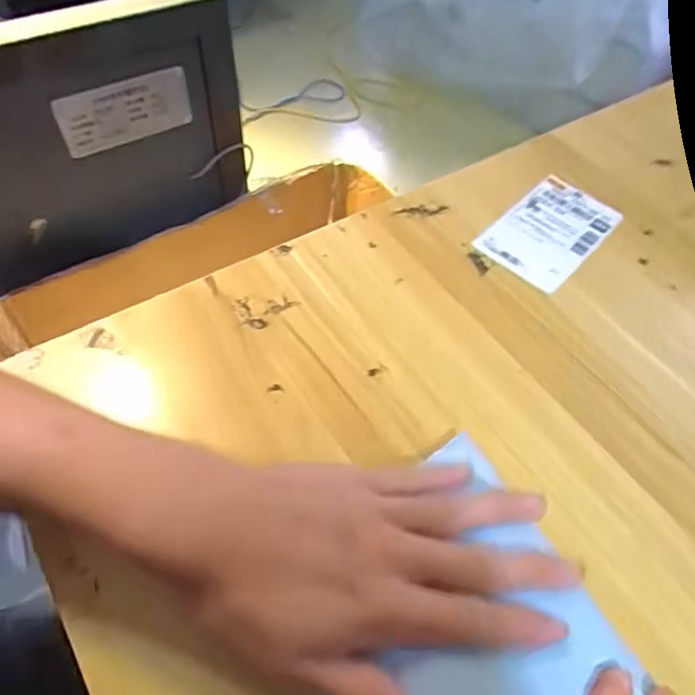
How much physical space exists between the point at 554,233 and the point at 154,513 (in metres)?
0.39

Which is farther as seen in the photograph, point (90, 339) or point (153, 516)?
point (90, 339)

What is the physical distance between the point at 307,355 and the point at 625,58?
1656 mm

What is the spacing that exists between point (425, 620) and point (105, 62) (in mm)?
625

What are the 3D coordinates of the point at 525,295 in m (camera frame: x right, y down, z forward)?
(0.140, -0.041, 0.429)

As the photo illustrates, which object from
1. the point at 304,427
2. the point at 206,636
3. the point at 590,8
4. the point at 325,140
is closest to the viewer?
the point at 206,636

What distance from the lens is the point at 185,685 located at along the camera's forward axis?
257 millimetres

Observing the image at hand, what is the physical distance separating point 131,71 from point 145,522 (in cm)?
55.9

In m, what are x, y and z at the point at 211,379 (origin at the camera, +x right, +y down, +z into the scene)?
(-0.091, 0.021, 0.365)

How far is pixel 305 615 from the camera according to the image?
0.22 meters

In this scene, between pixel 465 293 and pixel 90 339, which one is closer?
pixel 90 339

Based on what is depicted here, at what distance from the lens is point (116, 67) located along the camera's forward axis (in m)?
0.60

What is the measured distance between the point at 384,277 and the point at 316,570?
247mm

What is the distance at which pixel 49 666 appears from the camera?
377 mm

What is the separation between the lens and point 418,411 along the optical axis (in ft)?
1.20

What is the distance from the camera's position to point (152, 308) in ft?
1.30

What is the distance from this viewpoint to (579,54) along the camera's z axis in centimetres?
153.8

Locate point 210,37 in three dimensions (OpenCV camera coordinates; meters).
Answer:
(-0.159, -0.359, 0.633)

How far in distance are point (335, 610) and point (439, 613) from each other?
0.161ft

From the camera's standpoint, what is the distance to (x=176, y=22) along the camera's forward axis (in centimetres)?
60.1

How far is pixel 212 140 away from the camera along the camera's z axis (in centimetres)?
73.2

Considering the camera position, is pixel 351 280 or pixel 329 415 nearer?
pixel 329 415

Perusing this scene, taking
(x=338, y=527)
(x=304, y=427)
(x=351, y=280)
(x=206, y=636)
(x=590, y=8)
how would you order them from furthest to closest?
(x=590, y=8) → (x=351, y=280) → (x=304, y=427) → (x=206, y=636) → (x=338, y=527)
